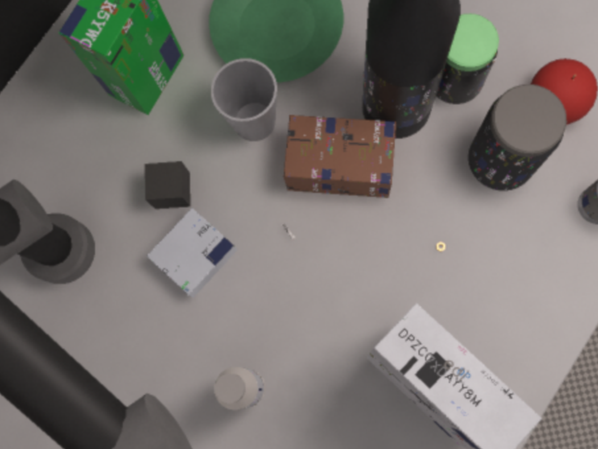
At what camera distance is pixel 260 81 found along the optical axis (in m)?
0.852

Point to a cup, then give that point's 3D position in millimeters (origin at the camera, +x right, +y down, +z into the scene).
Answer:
(246,98), at (-67, -160, 894)

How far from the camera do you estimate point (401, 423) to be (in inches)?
31.82

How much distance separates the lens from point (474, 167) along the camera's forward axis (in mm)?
847

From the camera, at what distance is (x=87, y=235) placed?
0.860 meters

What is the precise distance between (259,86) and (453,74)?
0.765 ft

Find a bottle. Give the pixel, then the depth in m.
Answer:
(408, 41), 0.655 m

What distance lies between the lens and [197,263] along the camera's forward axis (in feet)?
2.750

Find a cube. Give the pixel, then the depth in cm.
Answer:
(168, 185), 84.6 cm

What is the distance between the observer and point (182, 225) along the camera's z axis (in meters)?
0.850

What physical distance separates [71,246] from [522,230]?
0.548 meters

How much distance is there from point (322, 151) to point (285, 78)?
130mm

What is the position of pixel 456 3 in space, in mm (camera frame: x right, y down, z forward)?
(146, -206, 659)

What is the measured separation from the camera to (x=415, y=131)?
0.879 m

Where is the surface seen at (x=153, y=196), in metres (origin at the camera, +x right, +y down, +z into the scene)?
(-0.175, -0.034, 0.844)

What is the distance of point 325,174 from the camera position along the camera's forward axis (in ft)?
2.688

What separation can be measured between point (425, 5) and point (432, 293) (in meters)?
0.354

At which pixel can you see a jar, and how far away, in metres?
[469, 60], 0.792 metres
